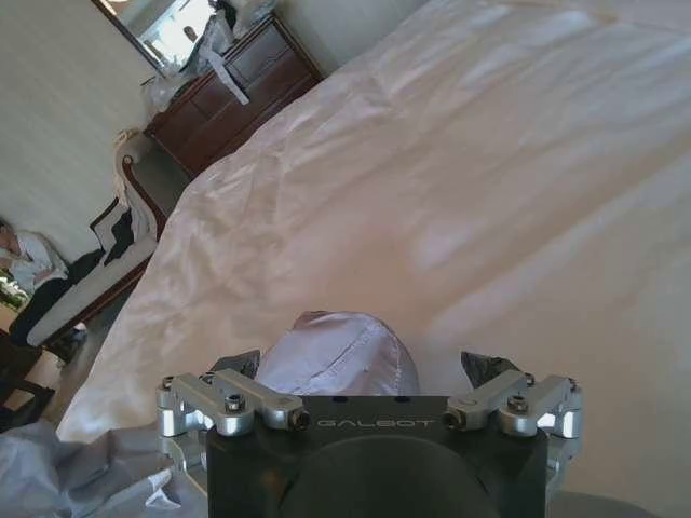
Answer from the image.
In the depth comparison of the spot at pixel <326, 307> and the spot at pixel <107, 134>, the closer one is the spot at pixel <326, 307>.
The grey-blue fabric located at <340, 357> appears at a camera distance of 0.28 meters.
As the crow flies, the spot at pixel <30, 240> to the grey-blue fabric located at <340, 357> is 4.22 meters.
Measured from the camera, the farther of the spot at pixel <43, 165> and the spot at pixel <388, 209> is the spot at pixel <43, 165>.
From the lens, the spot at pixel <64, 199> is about 3.55 meters away.
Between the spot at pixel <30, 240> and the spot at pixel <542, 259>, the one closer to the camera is the spot at pixel <542, 259>.
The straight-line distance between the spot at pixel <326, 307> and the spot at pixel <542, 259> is 0.24 meters.
